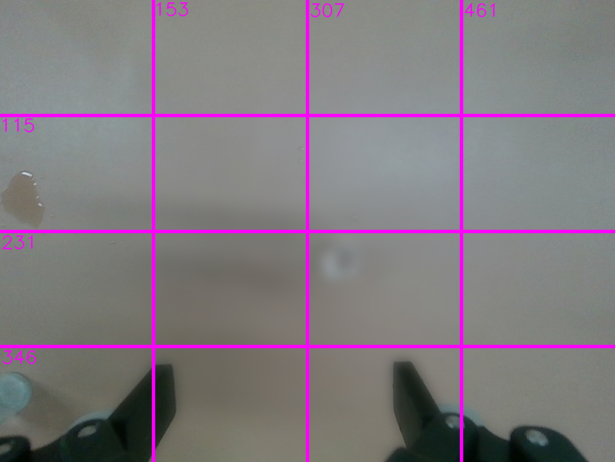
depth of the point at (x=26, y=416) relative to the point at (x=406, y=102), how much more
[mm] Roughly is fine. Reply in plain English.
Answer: By about 115 mm.
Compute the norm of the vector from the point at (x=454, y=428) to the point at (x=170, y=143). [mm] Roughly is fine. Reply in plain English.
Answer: roughly 581 mm
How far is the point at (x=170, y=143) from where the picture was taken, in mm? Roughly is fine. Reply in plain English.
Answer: About 584 mm.
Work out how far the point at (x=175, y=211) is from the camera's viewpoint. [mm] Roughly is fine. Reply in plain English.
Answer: I'd estimate 599 mm.
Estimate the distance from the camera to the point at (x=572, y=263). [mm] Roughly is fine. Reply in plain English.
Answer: It's roughly 572 mm from the lens.
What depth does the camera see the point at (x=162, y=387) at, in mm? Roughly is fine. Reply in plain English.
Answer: Around 141 mm.
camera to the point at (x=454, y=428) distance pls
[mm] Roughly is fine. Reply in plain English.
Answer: Roughly 101 mm.
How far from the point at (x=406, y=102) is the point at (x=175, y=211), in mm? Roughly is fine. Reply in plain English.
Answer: Somewhere around 395 mm.
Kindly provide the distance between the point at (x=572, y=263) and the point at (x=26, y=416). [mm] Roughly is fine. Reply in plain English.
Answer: I get 968 mm.
